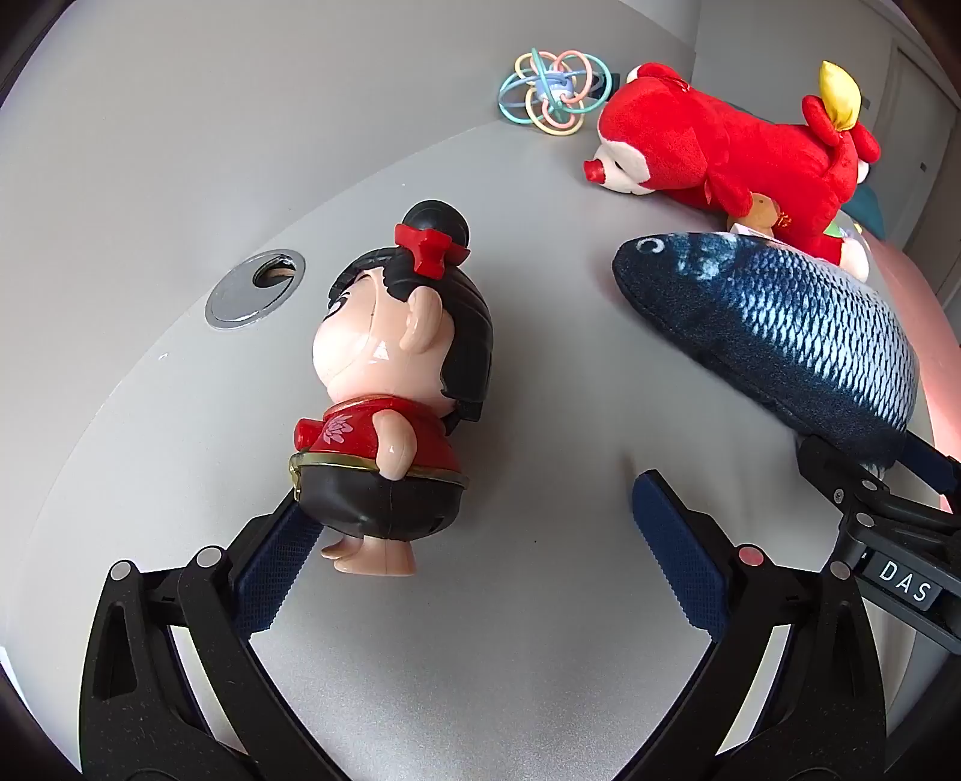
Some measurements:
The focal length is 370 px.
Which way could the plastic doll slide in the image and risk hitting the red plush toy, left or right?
right
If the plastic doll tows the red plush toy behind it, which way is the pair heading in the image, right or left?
left
